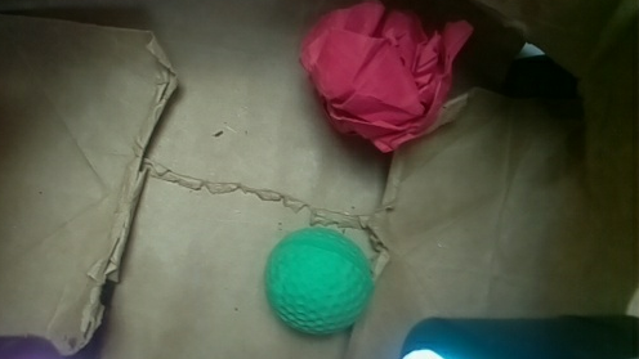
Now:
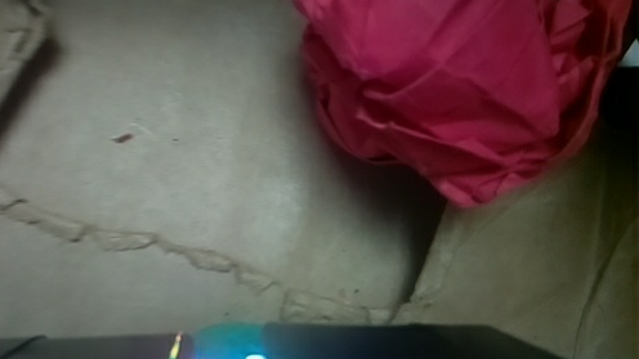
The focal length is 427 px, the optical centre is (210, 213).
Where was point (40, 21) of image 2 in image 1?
[174, 78]
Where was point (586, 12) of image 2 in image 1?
[435, 53]
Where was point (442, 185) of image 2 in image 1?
[376, 142]
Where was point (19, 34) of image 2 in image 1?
[164, 85]
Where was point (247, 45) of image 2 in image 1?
[282, 76]
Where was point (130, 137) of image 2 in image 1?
[222, 132]
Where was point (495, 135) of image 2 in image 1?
[390, 117]
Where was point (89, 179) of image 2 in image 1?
[202, 157]
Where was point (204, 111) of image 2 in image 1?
[260, 115]
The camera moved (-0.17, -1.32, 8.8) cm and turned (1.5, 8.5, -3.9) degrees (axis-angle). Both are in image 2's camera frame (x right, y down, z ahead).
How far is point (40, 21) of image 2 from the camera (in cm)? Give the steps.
Same point in image 1: (174, 78)
Lens distortion: small
Corrected for the turn = (174, 78) rotated by (-1.5, -8.5, 3.9) degrees = (119, 83)
Parallax in x = 119 - 40 = 79 px
Pixels from centre = 119 - 210 = -91 px
Depth = (focal length * move right - pixels from centre * move ahead) / parallax = (427 * (-0.17) - (-91) * 8.8) / 79 = (-72.59 - (-800.8)) / 79 = 728.21 / 79 = 9.2 cm
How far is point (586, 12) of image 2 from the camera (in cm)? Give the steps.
Same point in image 1: (435, 53)
Lens distortion: too large to triangulate
Estimated depth ≈ 5.9 cm
